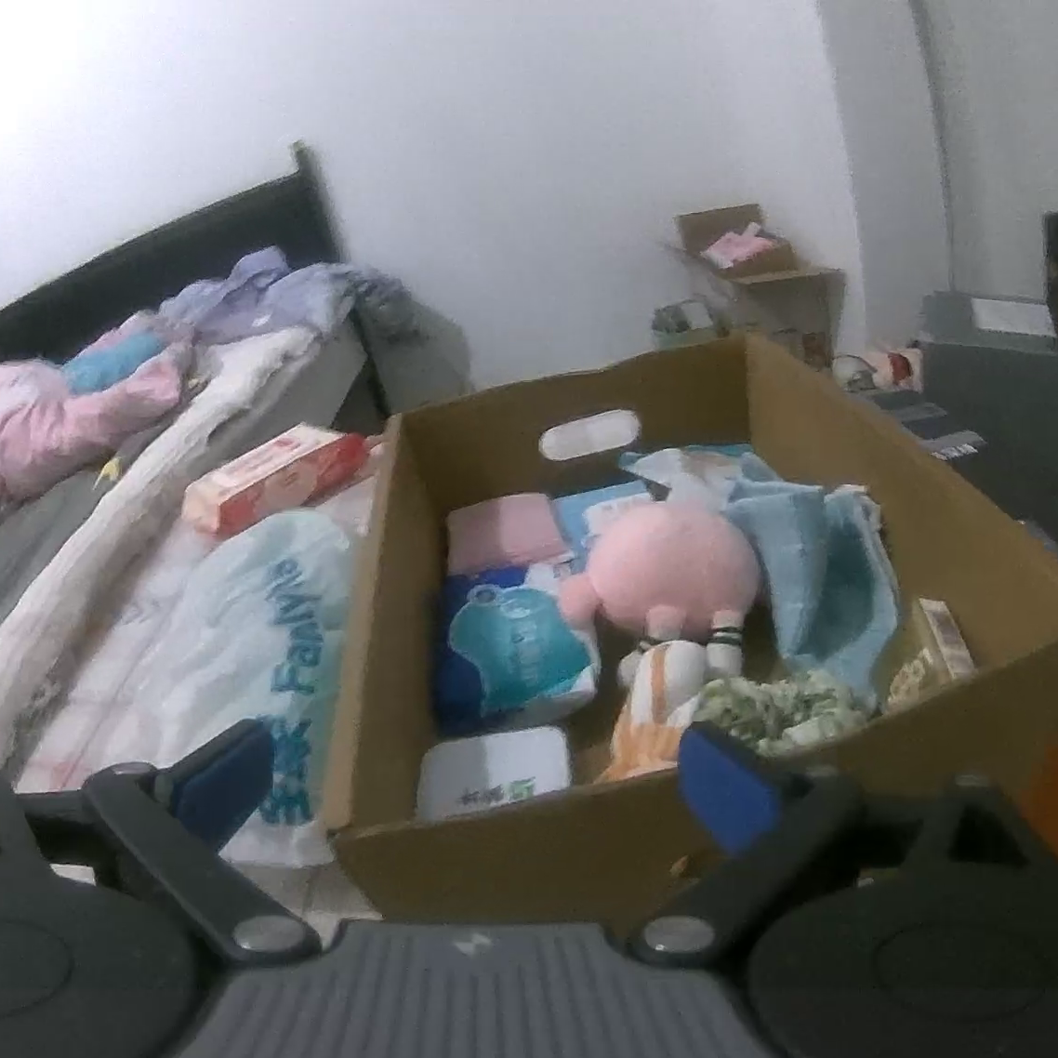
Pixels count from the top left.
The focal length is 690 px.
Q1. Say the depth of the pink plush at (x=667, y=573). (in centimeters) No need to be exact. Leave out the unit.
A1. 37

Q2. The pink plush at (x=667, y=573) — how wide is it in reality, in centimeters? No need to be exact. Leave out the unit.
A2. 10

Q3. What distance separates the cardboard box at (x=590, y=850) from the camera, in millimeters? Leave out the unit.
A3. 212

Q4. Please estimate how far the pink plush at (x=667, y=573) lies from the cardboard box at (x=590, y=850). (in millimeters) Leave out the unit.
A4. 194

